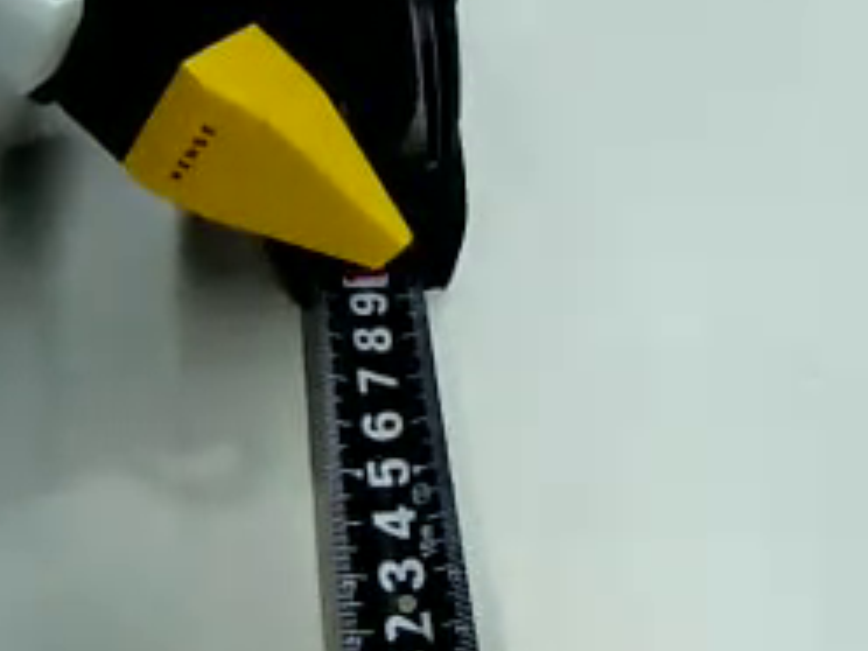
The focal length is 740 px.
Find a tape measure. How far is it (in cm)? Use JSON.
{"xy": [397, 593], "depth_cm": 12.3}
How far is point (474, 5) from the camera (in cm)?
23.1
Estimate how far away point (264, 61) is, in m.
0.12
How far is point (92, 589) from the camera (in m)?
0.14
